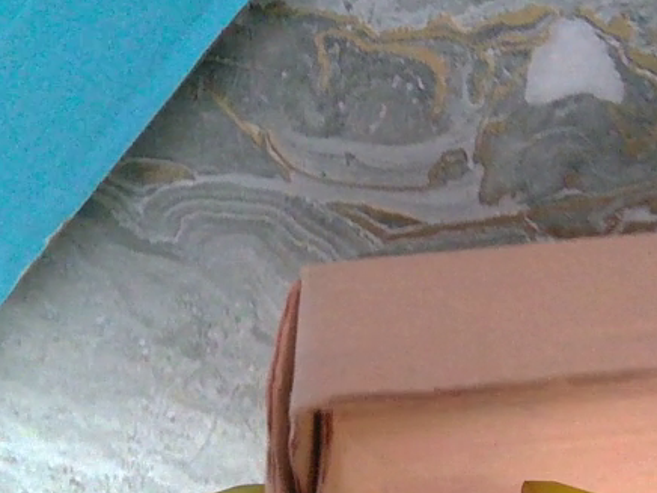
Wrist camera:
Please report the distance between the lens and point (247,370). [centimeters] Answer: 14.4
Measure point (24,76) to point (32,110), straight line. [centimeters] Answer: 0.6
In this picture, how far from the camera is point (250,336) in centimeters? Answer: 14.2
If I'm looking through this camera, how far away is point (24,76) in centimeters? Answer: 11.3
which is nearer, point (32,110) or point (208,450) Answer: point (32,110)
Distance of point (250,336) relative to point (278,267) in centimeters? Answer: 1.8
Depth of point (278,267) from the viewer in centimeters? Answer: 13.9
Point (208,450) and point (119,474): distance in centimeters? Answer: 2.4
